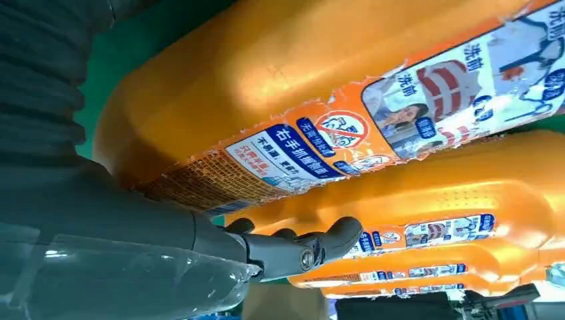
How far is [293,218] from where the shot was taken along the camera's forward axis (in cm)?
19.8

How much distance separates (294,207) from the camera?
0.198 m

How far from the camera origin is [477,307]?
0.654 metres

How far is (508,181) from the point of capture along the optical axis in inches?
6.10

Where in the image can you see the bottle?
(280,99)

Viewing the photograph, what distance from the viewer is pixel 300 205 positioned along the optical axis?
0.647 ft

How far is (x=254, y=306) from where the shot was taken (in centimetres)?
72.1

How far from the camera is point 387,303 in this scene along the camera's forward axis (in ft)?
2.155
